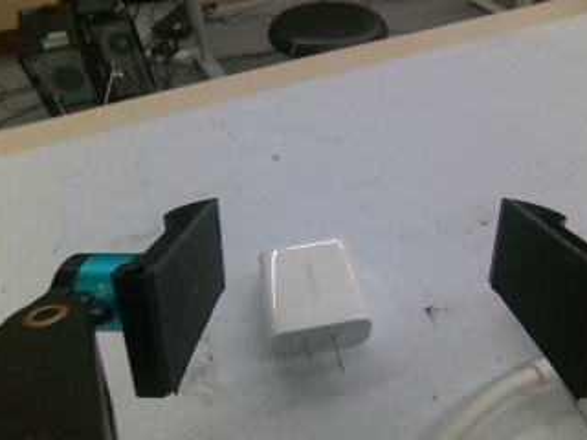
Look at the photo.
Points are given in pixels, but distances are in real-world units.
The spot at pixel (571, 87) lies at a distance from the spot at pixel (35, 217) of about 442 millimeters.
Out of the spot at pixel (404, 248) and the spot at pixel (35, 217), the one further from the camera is the spot at pixel (35, 217).
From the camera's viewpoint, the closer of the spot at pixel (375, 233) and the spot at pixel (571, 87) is the spot at pixel (375, 233).
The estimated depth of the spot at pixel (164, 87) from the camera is 1671 millimeters.
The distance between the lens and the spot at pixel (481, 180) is 267 millimeters.
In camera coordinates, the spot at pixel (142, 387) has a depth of 77 millimeters.
